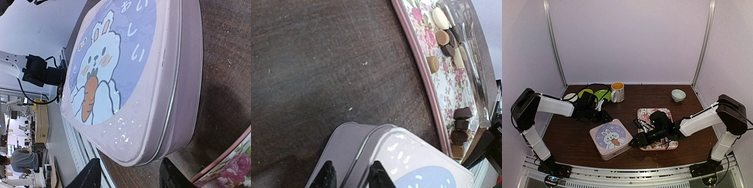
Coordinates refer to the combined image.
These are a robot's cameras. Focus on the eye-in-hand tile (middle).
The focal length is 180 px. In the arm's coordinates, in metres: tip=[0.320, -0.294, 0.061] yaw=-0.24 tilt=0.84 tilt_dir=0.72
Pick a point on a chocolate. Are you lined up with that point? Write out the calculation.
Chocolate: at (443, 38)
Where the gripper would land if lowered vertically: (352, 168)
Error right in the image ≈ 0.189 m
Error up in the image ≈ 0.146 m
Image right, in the arm's axes = (cos(yaw), sin(yaw)) = (cos(-0.24), sin(-0.24)) = (0.971, -0.238)
Image up, in the arm's axes = (-sin(yaw), cos(yaw)) = (0.238, 0.971)
Move = error right × image right + error up × image up = 0.189 × (0.971, -0.238) + 0.146 × (0.238, 0.971) = (0.218, 0.097) m
New position = tip + move = (0.320, -0.294) + (0.218, 0.097) = (0.538, -0.197) m
Length of the move = √(0.218² + 0.097²) = 0.239 m
Lined up (within 0.02 m)? 0.239 ≥ 0.02, so no
